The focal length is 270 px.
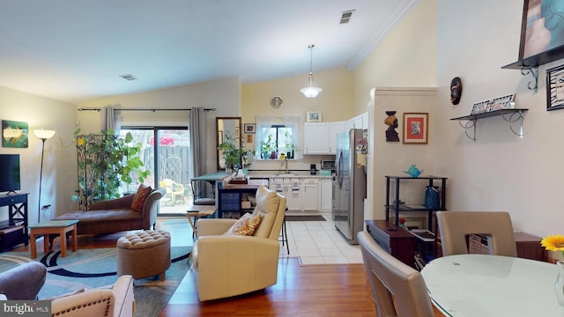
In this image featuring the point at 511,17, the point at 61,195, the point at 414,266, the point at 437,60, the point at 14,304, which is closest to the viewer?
the point at 14,304

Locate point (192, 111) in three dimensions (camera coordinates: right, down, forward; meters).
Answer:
(-1.96, -1.03, 5.88)

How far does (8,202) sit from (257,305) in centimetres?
414

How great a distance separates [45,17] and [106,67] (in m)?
1.57

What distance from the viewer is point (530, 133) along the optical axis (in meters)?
2.11

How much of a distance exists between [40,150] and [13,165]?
2.68ft

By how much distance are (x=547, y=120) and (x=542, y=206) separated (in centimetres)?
65

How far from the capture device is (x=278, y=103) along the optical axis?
6758 mm

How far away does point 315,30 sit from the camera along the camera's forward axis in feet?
13.8

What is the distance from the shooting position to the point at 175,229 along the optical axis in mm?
5148

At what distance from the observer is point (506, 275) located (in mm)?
1339

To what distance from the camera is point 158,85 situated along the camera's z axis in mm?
5656

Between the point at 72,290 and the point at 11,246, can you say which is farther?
the point at 11,246

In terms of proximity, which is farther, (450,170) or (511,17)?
(450,170)

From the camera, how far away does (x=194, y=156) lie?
19.1 feet

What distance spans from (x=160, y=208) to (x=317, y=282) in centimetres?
450

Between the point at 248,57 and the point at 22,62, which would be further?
the point at 248,57

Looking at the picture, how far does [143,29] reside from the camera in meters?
3.14

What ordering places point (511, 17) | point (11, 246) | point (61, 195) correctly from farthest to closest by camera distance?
point (61, 195) > point (11, 246) > point (511, 17)

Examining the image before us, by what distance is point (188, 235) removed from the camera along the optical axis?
4.77m

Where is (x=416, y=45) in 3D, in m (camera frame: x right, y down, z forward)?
(1.97, -1.66, 3.93)

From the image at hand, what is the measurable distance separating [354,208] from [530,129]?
2488 millimetres

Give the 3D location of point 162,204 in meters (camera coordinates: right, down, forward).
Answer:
(-2.75, 1.07, 6.16)
